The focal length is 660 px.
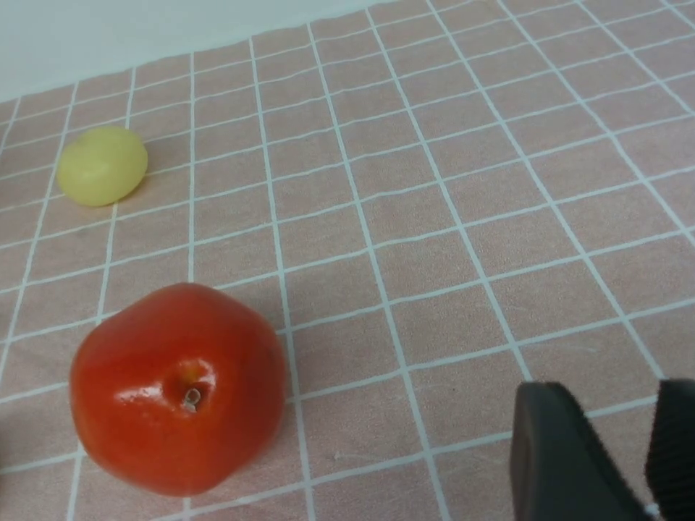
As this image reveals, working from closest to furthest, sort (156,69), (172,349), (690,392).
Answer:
(690,392) < (172,349) < (156,69)

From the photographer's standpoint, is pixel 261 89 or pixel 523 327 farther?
pixel 261 89

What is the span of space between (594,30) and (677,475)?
0.412 m

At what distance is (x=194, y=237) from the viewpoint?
370 mm

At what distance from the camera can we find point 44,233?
1.307 feet

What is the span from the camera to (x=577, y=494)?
8.4 cm

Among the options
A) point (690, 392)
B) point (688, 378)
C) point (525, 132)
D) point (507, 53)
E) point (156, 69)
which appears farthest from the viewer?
point (156, 69)

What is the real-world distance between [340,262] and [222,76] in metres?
0.232

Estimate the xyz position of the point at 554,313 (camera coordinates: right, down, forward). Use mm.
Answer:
(91, 24, 290)

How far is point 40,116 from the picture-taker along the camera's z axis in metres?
0.504

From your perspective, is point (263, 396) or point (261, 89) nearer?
point (263, 396)

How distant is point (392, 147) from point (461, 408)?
0.185 meters

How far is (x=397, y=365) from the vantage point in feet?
0.934

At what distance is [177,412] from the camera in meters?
0.211

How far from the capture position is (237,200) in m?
0.388

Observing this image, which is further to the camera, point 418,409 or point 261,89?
point 261,89

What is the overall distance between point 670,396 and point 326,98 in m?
0.378

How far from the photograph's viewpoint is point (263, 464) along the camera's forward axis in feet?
0.860

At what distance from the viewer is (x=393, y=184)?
372 mm

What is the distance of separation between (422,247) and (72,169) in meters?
0.216

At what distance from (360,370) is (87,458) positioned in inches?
4.80

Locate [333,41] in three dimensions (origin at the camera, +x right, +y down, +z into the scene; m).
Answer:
(-0.011, -0.166, 0.503)

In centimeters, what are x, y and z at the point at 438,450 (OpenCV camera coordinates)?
(3.5, 7.4, 25.4)
